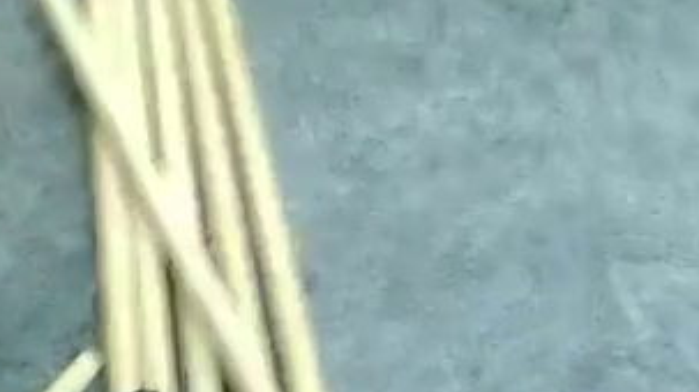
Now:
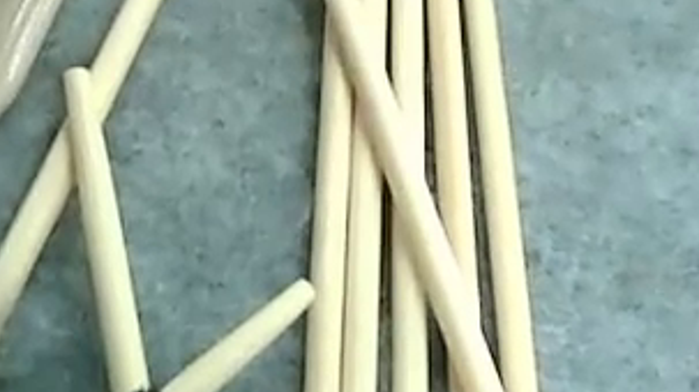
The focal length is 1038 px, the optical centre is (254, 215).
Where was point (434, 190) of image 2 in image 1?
[208, 237]
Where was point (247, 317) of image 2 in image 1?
[47, 387]
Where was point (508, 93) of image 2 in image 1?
[268, 136]
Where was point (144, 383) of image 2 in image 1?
out of view
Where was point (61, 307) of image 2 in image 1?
out of view
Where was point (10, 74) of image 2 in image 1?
out of view
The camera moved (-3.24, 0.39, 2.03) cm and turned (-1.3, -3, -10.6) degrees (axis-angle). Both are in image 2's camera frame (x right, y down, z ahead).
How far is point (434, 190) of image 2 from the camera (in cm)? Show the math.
In image 1: (208, 237)
Lens distortion: small
Without the rotation = (208, 237) rotated by (1.3, 3, 10.6) degrees = (261, 210)
Disparity in x = 261 - 434 = -173 px
Pixels from centre = 261 - 254 = 7 px
Depth = (focal length * move right - pixels from centre * move ahead) / disparity = (1038 * (-3.24) - 7 * 2.03) / (-173) = (-3363.12 - 14.21) / (-173) = -3377.33 / (-173) = 19.5 cm
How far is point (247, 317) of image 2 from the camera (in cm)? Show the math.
In image 1: (47, 387)
Lens distortion: small
Without the rotation = (47, 387) rotated by (1.3, 3, 10.6) degrees = (78, 326)
Disparity in x = 78 - 247 = -169 px
Pixels from centre = 78 - 254 = -176 px
Depth = (focal length * move right - pixels from centre * move ahead) / disparity = (1038 * (-3.24) - (-176) * 2.03) / (-169) = (-3363.12 - (-357.28)) / (-169) = -3005.84 / (-169) = 17.8 cm
